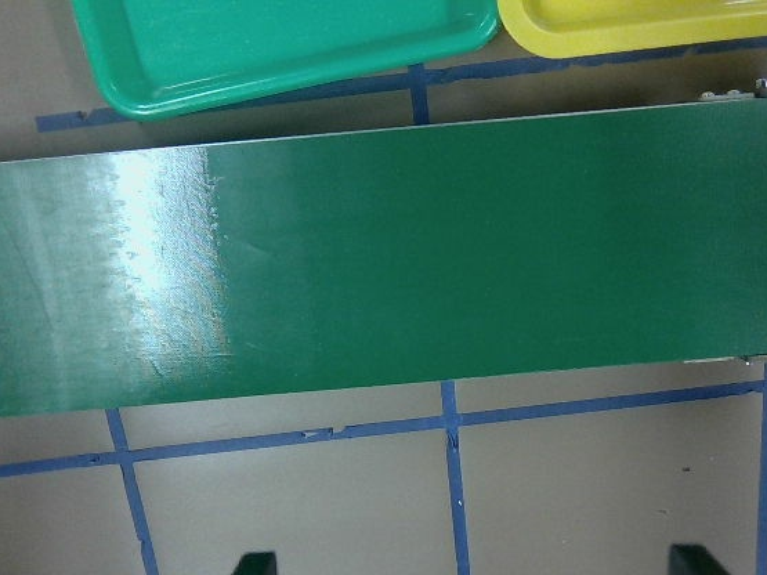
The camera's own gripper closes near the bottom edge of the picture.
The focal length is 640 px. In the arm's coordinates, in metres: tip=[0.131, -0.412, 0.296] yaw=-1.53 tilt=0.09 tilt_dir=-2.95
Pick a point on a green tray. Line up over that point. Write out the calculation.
Green tray: at (167, 58)
Spot straight below the gripper: (436, 351)
Error right in the image ≈ -0.163 m
Error up in the image ≈ 0.182 m
Image right, in the arm's axes = (cos(yaw), sin(yaw)) = (cos(-1.53), sin(-1.53)) = (0.041, -0.999)
Image up, in the arm's axes = (-sin(yaw), cos(yaw)) = (0.999, 0.041)
Move = error right × image right + error up × image up = -0.163 × (0.041, -0.999) + 0.182 × (0.999, 0.041) = (0.175, 0.170) m
Target = tip + move = (0.131, -0.412) + (0.175, 0.170) = (0.306, -0.242) m
Length of the move = √(0.175² + 0.170²) = 0.244 m
Lined up before the move (within 0.02 m)? 0.244 ≥ 0.02, so no
